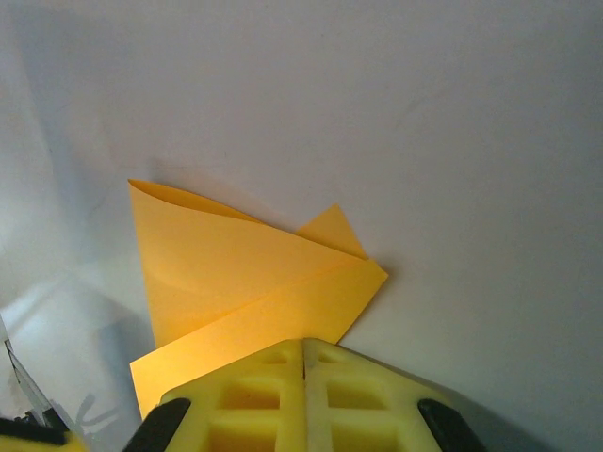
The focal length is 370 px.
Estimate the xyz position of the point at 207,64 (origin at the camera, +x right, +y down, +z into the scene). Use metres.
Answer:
(-0.023, -0.040, 0.092)

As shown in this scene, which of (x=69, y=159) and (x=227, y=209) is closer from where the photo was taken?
(x=227, y=209)

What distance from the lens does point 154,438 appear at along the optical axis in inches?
2.11

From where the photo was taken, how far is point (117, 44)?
11.8cm

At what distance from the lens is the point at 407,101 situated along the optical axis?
6.1 cm

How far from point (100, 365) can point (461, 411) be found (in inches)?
9.38

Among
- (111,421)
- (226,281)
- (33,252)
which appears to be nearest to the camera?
(226,281)

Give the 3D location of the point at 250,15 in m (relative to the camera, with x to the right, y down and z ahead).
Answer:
(-0.011, -0.045, 0.079)

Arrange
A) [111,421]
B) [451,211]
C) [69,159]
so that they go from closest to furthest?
[451,211] < [69,159] < [111,421]

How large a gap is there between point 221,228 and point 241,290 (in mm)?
18

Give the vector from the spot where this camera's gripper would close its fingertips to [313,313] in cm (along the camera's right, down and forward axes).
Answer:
(0.2, -1.3, -0.8)

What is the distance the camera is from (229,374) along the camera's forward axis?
0.072m

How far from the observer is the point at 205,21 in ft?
0.289

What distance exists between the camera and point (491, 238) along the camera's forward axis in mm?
58

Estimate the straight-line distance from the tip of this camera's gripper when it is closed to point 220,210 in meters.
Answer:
0.045

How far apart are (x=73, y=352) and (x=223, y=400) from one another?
270 mm

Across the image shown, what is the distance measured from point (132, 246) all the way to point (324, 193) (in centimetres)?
10.5

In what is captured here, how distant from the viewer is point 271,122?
0.083 m

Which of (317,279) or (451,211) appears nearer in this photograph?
(451,211)

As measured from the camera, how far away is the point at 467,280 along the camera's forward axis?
63 mm

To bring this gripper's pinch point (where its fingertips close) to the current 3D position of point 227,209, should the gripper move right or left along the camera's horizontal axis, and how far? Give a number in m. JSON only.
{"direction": "left", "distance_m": 0.021}

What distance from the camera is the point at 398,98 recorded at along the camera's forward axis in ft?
0.205

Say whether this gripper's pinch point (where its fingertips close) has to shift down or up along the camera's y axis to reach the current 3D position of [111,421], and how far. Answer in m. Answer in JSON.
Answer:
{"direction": "down", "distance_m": 0.103}

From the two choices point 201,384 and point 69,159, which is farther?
point 69,159

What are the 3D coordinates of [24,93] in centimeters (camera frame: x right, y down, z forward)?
(-14.6, -7.0, 19.3)

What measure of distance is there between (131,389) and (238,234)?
0.162m
